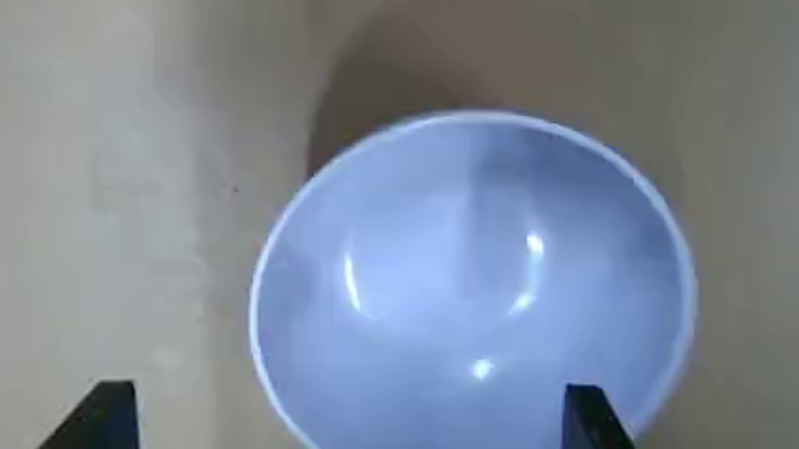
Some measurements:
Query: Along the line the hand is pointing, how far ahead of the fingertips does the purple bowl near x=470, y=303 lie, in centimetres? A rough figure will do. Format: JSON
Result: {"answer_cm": 12}
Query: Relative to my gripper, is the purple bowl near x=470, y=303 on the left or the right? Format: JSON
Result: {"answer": "right"}
